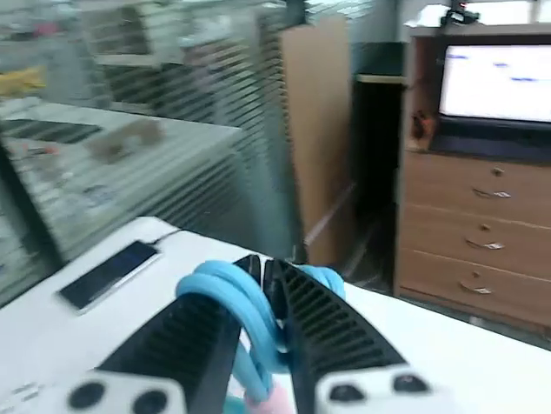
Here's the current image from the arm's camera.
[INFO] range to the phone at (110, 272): 629 millimeters
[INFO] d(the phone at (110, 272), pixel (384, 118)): 1306 millimeters
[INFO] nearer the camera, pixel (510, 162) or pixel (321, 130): pixel (510, 162)
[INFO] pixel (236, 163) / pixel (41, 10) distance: 547 millimeters
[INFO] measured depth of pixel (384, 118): 1619 millimeters
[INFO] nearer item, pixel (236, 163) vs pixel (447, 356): pixel (447, 356)
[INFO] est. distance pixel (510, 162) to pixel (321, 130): 545 millimeters
